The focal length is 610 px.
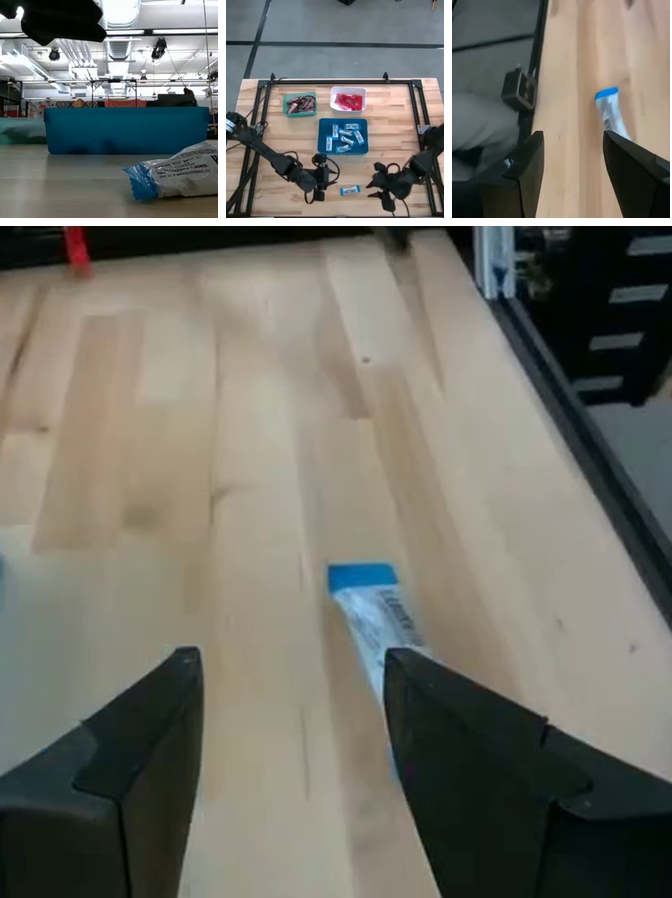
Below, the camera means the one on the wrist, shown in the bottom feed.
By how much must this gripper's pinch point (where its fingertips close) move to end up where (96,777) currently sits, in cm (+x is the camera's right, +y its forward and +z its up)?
(-1.7, -5.0, -0.2)

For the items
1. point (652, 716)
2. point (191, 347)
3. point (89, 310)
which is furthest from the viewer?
point (89, 310)

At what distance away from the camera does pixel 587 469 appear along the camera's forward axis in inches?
12.66

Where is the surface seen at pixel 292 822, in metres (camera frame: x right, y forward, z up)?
(-0.016, 0.207, -0.090)

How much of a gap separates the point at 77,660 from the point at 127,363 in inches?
8.43

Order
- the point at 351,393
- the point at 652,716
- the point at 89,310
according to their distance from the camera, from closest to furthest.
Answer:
the point at 652,716 → the point at 351,393 → the point at 89,310

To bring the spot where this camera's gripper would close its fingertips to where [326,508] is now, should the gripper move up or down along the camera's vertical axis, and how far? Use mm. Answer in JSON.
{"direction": "up", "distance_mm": 46}

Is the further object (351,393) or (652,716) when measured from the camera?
(351,393)

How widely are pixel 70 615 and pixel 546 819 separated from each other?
0.23 meters

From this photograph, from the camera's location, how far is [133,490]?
11.86 inches

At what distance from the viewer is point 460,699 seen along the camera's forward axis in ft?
0.28

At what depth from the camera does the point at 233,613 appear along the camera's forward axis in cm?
25.9

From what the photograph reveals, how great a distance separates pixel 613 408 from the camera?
0.64 m

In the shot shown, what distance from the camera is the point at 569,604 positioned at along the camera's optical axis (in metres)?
0.27

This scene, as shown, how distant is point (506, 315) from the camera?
41.2cm

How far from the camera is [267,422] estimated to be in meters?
0.34

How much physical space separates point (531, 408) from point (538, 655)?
0.519 feet

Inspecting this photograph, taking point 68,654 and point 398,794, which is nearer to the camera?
point 398,794

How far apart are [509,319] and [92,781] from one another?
0.41 metres

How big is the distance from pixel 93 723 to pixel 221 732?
6.29 inches

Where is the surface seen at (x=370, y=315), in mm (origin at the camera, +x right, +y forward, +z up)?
(21, 408, 163)

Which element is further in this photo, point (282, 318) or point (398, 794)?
point (282, 318)

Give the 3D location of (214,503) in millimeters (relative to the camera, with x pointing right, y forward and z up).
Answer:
(-62, 298, 29)

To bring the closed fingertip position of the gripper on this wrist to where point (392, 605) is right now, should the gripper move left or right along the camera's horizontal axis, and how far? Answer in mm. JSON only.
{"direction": "right", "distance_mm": 29}

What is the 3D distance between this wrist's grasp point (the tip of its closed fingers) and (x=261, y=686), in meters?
0.13

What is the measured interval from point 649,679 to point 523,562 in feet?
0.22

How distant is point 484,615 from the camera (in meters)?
0.27
